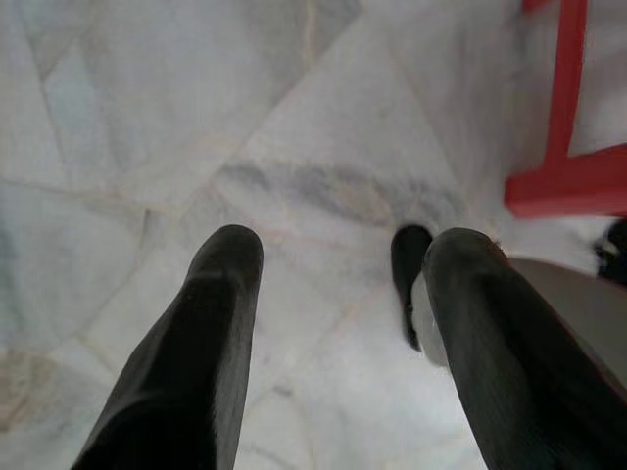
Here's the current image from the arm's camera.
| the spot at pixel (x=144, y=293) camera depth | 70.1 centimeters |
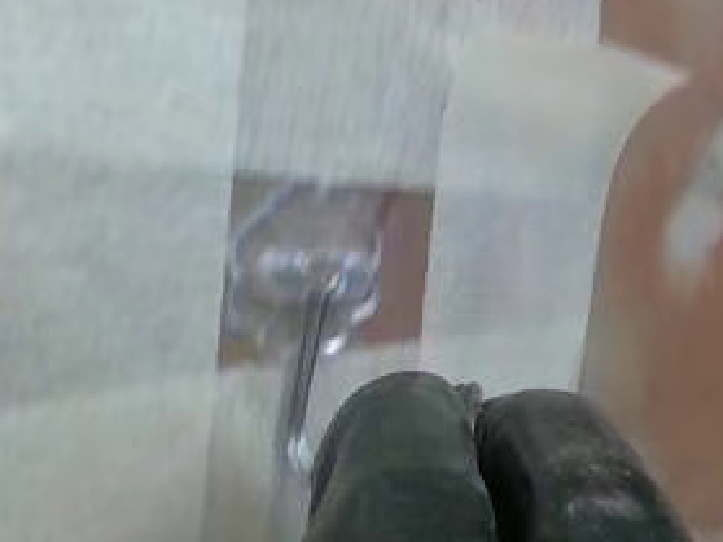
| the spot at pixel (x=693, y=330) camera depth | 18.4 centimeters |
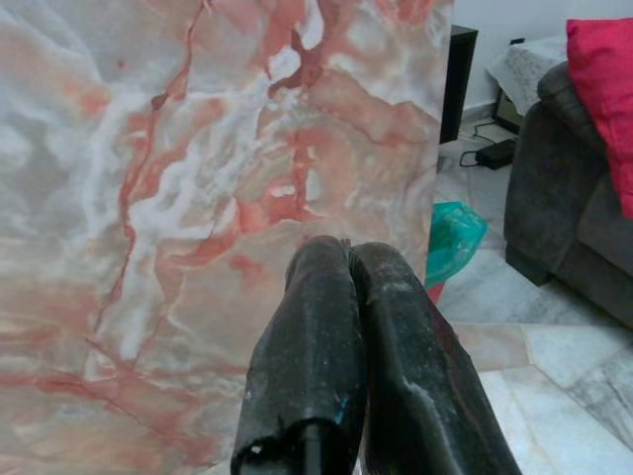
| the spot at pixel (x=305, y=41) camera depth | 31.8 centimeters |
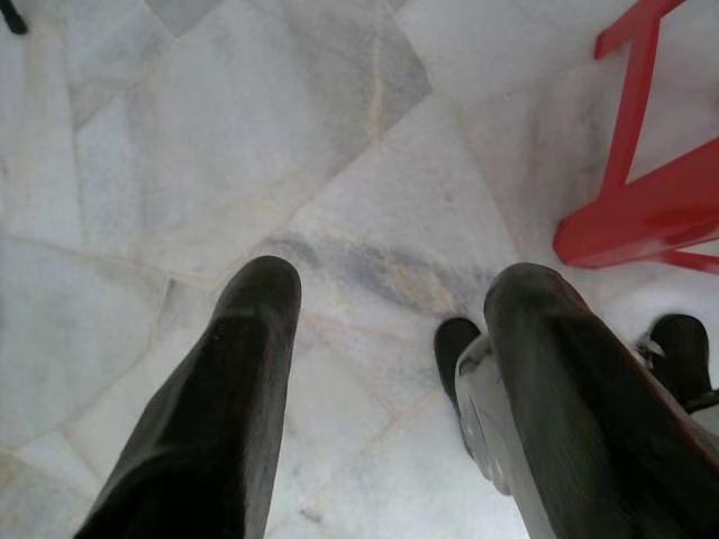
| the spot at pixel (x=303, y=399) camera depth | 64.6 centimeters |
